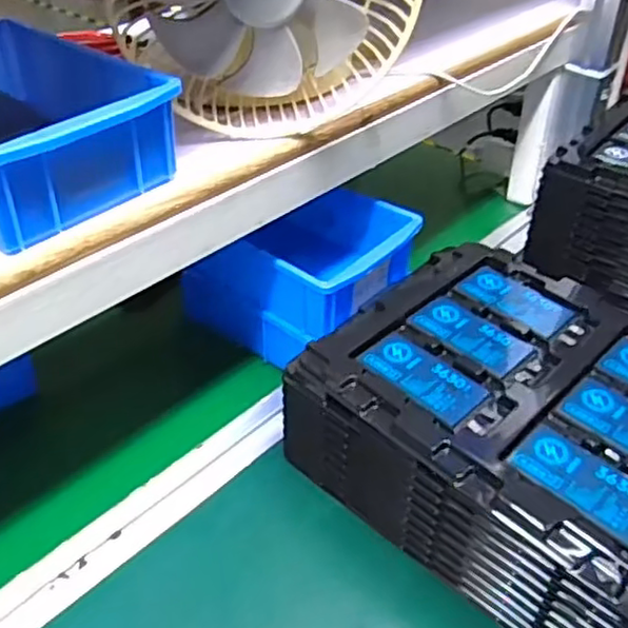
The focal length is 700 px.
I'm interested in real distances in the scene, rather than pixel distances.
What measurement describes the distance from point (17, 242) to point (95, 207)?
1.91 inches

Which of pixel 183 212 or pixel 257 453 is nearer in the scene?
pixel 183 212

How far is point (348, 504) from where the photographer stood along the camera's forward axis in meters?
0.513

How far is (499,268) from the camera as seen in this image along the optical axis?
57.0 cm

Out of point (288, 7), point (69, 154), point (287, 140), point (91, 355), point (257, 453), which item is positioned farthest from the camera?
point (91, 355)

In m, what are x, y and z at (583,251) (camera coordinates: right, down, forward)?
(0.244, -0.058, 0.641)

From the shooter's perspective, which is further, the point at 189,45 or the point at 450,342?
the point at 450,342

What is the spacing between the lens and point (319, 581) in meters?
0.471

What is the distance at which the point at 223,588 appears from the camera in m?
0.471

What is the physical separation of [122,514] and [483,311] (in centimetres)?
30.9

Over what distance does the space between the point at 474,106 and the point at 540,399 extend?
11.57 inches

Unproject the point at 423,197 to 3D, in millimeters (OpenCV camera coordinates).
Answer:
(150, -162, 963)

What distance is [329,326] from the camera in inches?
21.87

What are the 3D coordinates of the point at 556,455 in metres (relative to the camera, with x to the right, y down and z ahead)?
(0.146, 0.085, 0.431)

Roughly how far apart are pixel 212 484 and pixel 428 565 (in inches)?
6.62

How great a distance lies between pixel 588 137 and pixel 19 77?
0.499m

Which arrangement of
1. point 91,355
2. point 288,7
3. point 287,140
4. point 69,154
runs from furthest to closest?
point 91,355 > point 287,140 > point 288,7 > point 69,154

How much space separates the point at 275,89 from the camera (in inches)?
18.61

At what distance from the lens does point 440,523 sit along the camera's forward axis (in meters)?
0.456

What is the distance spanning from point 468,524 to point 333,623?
10.6cm

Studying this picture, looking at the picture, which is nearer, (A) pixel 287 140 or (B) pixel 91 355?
(A) pixel 287 140

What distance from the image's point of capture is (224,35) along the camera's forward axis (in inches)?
17.37

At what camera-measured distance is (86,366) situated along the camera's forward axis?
70.0 centimetres
